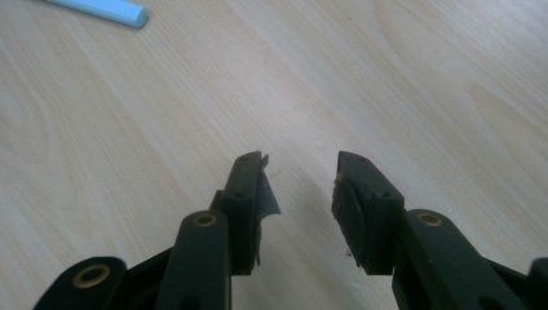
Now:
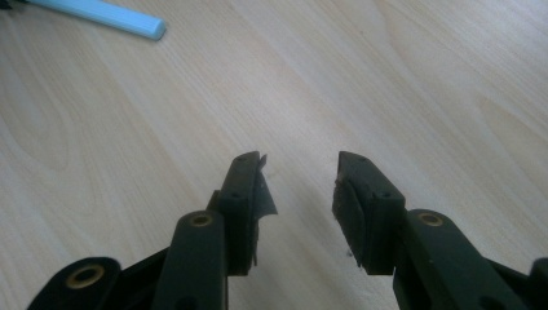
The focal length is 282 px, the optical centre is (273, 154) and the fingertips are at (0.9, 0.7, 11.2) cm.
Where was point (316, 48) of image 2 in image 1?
[303, 35]
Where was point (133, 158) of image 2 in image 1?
[116, 150]
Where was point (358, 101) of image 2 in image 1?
[347, 89]
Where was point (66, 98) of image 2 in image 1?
[44, 88]
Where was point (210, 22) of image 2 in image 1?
[194, 9]
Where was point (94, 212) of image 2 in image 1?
[75, 206]
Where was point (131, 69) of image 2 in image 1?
[112, 58]
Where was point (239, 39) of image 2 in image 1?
[224, 26]
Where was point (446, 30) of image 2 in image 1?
[437, 15]
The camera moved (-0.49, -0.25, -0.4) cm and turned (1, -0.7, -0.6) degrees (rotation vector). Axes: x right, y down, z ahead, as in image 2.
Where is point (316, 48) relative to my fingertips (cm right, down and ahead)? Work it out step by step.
Same point in image 1: (303, 35)
Lens distortion: small
Corrected for the turn = (303, 35) rotated by (-1, 0.7, 0.6) degrees = (307, 41)
Shift in x = 307 - 316 = -9 px, too small to triangulate
Estimated depth ≈ 15.9 cm
Right of the camera = (x - centre x) * depth / focal length = (316 - 273) * 15.9 / 282 = 2.4 cm
Down from the camera = (y - centre y) * depth / focal length = (48 - 154) * 15.9 / 282 = -6.0 cm
From the fingertips = (right, down, depth) - fingertips = (2.4, -6.0, 15.9) - (0.9, 0.7, 11.2) = (1.5, -6.7, 4.7) cm
Between the fingers? no
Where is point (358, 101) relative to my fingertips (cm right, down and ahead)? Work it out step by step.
Same point in image 1: (347, 89)
Lens distortion: small
Corrected for the turn = (347, 89) rotated by (-1, 0.7, 0.6) degrees = (351, 95)
Shift in x = 351 - 358 = -7 px, too small to triangulate
Estimated depth ≈ 14.9 cm
Right of the camera = (x - centre x) * depth / focal length = (358 - 273) * 14.9 / 282 = 4.5 cm
Down from the camera = (y - centre y) * depth / focal length = (101 - 154) * 14.9 / 282 = -2.8 cm
From the fingertips = (right, down, depth) - fingertips = (4.5, -2.8, 14.9) - (0.9, 0.7, 11.2) = (3.6, -3.5, 3.7) cm
Between the fingers? no
